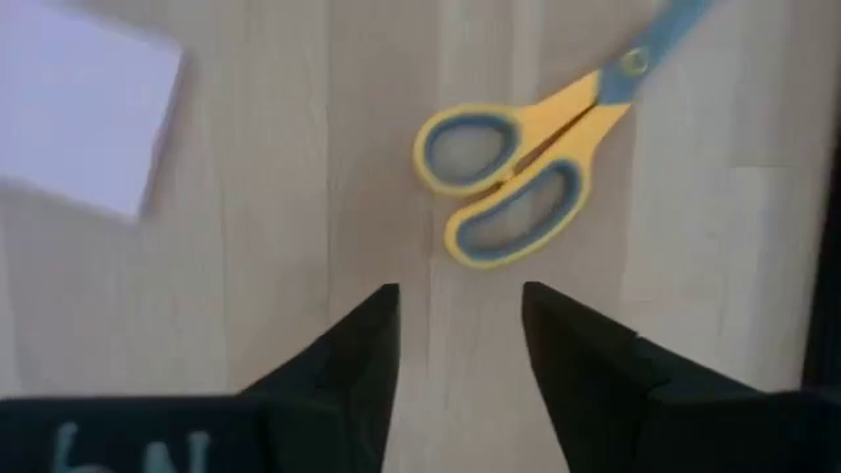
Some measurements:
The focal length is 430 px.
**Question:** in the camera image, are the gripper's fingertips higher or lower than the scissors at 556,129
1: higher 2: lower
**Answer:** 2: lower

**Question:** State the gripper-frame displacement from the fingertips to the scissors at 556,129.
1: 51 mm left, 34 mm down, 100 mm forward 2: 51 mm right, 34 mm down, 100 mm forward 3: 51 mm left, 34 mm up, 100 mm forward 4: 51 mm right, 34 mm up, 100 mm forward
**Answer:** 4: 51 mm right, 34 mm up, 100 mm forward

